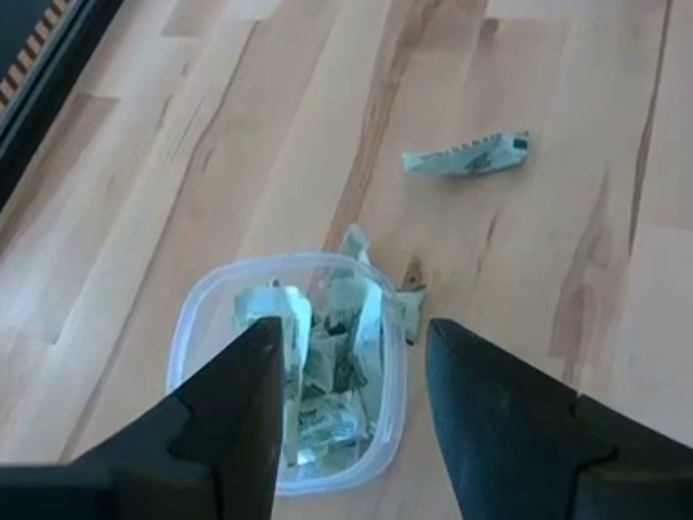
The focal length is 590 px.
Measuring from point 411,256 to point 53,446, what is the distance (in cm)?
19.6

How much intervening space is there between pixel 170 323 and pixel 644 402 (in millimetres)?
209

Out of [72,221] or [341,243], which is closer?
[341,243]

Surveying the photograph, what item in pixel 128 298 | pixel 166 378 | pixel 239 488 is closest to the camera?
pixel 239 488

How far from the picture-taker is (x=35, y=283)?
0.330 metres

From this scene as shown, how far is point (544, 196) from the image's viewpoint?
0.870 ft

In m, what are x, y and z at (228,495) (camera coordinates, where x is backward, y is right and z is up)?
(-0.063, -0.013, -0.025)

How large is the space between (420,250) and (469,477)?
0.187 metres

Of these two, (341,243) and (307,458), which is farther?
(341,243)

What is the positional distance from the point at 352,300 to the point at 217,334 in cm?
5.5

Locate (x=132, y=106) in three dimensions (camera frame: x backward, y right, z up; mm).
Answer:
(-369, -139, 99)

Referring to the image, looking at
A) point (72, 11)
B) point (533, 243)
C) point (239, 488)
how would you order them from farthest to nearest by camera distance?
point (72, 11) → point (533, 243) → point (239, 488)

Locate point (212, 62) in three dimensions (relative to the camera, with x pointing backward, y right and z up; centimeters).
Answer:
(-36.4, -8.5, 12.5)

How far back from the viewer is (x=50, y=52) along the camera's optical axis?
39.2cm

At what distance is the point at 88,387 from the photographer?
290 mm

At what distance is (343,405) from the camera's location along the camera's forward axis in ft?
0.686

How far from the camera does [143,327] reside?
0.296m

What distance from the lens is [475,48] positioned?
1.018ft

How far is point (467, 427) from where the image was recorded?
0.088m

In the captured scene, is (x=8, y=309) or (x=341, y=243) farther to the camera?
(x=8, y=309)

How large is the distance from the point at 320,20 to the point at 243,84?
0.061 m

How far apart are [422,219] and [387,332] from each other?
0.084 m

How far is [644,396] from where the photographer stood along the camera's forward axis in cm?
22.2
